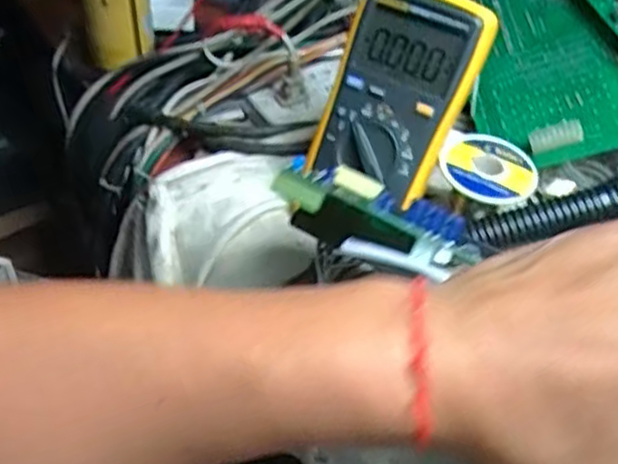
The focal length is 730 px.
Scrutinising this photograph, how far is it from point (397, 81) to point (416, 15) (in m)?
0.042

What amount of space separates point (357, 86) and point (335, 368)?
0.952 feet

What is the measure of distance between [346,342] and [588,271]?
0.081m

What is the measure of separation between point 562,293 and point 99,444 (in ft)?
0.513

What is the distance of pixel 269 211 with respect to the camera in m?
0.524

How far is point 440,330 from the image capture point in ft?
0.759

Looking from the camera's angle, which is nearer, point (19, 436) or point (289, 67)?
point (19, 436)

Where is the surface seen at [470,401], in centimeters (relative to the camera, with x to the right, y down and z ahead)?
(4.9, 5.1, 22.2)

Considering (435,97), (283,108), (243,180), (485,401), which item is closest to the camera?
(485,401)

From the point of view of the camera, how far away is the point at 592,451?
0.213 m

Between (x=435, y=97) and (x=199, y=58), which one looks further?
(x=199, y=58)

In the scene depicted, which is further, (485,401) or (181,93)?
(181,93)

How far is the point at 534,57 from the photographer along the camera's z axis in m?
0.574

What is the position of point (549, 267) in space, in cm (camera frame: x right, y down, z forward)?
(8.0, 1.2, 24.5)

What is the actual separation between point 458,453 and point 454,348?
195 mm

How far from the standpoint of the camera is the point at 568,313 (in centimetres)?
22.5

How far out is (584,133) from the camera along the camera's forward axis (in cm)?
51.3

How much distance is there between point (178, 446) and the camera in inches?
9.43

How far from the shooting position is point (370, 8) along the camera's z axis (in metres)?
0.472

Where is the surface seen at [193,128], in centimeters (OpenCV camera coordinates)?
(-9.5, -8.5, 59.9)

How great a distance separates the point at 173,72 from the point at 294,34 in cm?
10.9

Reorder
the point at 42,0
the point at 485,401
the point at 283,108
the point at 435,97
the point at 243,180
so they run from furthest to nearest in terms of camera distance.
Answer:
the point at 42,0
the point at 283,108
the point at 243,180
the point at 435,97
the point at 485,401

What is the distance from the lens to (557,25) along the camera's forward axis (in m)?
0.587
